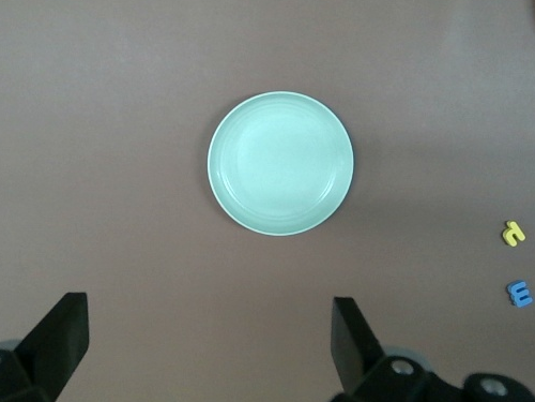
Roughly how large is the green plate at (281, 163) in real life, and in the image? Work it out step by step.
Real span ≈ 20.0 cm
Edges: (228, 215), (331, 112)
Span in the image = √((331 - 228)² + (215 - 112)²) = 146 px
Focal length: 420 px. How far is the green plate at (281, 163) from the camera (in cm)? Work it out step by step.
Depth = focal length · real span / span in the image = 420 · 20.0 / 146 = 57.5 cm
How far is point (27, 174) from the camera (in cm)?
59.7
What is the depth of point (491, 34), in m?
0.568
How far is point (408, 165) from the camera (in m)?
0.594
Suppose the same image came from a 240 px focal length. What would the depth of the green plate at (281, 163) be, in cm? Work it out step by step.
Depth = focal length · real span / span in the image = 240 · 20.0 / 146 = 32.9 cm
